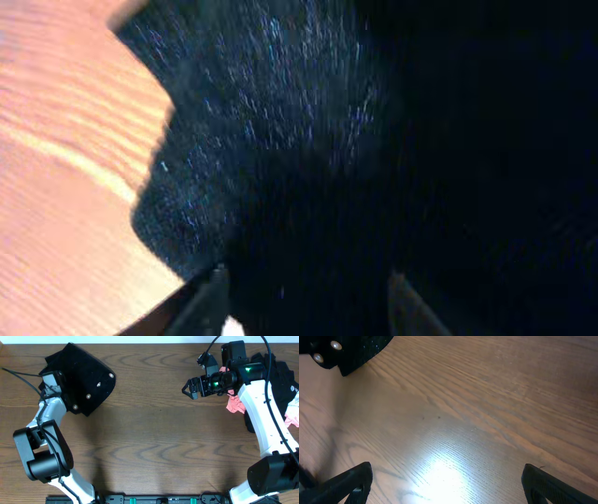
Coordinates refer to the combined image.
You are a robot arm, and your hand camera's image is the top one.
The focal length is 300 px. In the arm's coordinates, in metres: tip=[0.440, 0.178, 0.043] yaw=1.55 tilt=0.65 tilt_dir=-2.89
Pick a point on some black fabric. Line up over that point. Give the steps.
Black fabric: pixel (308, 140)
Where the gripper would land: (319, 256)
Error right in the image ≈ -0.005 m
Error up in the image ≈ 0.056 m
Image right, in the arm's axes = (cos(yaw), sin(yaw)) = (cos(1.55), sin(1.55)) = (0.021, 1.000)
Image up, in the arm's axes = (-sin(yaw), cos(yaw)) = (-1.000, 0.021)
Move = error right × image right + error up × image up = -0.005 × (0.021, 1.000) + 0.056 × (-1.000, 0.021) = (-0.056, -0.004) m
Target = tip + move = (0.440, 0.178) + (-0.056, -0.004) = (0.384, 0.174) m
Distance to move = √((-0.056)² + (-0.004)²) = 0.056 m
Lined up before the move (within 0.02 m)? 0.056 ≥ 0.02, so no
